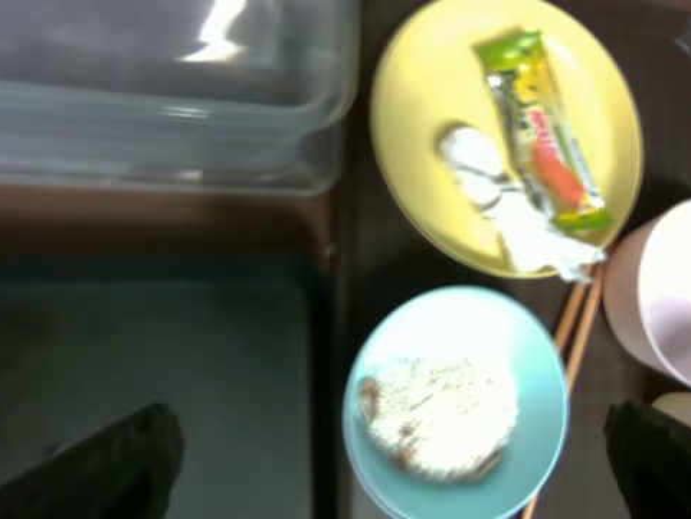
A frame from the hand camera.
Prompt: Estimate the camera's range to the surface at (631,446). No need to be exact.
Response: 8 cm

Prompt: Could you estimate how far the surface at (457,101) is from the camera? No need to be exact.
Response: 29 cm

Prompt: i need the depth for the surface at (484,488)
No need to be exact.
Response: 25 cm

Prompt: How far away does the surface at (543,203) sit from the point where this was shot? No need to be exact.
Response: 27 cm

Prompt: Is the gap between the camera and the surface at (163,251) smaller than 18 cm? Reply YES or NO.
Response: NO

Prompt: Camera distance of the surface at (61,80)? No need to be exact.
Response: 26 cm

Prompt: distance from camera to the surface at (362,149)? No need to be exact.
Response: 28 cm

